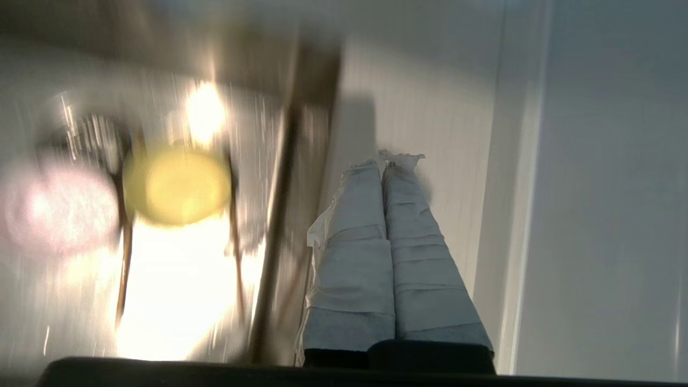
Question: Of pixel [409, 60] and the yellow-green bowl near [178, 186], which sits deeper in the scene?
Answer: the yellow-green bowl near [178, 186]

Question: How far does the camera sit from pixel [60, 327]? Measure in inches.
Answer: 16.3 in

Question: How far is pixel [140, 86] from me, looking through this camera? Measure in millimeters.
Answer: 445 mm

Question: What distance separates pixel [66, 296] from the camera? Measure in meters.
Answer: 0.417 m

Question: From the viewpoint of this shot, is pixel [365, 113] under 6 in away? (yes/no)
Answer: no

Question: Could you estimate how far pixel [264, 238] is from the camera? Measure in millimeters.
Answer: 483 mm

